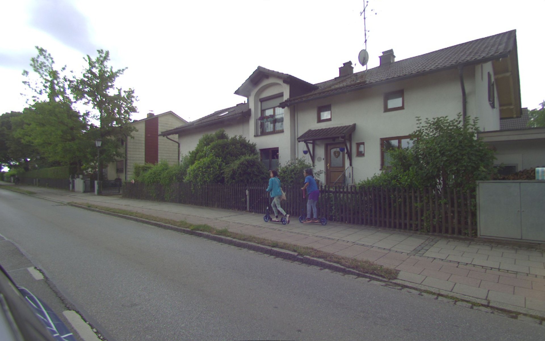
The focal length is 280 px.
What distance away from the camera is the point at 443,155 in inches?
247

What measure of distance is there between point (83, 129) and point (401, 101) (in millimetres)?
26659

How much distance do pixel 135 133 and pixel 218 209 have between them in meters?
23.1

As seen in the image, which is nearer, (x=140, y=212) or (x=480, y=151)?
(x=480, y=151)

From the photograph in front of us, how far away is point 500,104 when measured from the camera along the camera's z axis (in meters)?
15.9

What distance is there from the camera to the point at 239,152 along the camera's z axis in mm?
13980

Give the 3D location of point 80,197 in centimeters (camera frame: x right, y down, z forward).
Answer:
(-1366, 199, 2058)

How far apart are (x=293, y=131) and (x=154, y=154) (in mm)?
22143

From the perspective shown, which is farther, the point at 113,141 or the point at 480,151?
the point at 113,141

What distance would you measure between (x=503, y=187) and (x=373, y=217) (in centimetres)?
268

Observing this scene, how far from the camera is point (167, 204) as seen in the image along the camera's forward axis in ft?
45.0

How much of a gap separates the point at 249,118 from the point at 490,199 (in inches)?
499

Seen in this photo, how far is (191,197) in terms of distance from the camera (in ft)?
42.3

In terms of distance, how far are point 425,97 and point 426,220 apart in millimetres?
5614

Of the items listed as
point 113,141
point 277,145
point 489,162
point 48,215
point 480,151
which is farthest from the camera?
point 113,141

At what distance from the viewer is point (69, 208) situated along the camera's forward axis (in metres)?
13.6

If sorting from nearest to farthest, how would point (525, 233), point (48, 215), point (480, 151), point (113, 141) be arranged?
point (525, 233) < point (480, 151) < point (48, 215) < point (113, 141)

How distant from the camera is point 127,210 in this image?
11664 mm

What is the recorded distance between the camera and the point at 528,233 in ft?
17.3

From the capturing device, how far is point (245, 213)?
397 inches

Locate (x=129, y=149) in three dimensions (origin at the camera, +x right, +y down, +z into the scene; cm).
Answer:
(-1457, -207, 2969)

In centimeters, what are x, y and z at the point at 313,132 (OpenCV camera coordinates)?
(212, -167, 1327)

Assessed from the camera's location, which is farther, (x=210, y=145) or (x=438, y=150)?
(x=210, y=145)
